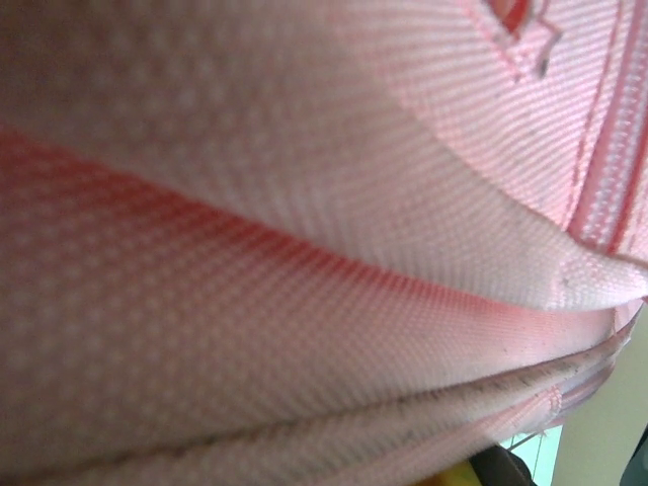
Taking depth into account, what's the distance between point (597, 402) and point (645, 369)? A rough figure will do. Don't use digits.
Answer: Seven centimetres
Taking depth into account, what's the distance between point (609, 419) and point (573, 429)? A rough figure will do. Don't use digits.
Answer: Four centimetres
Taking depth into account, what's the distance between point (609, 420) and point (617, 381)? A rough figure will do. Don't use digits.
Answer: Five centimetres
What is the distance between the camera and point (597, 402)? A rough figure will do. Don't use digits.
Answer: Fifty-two centimetres
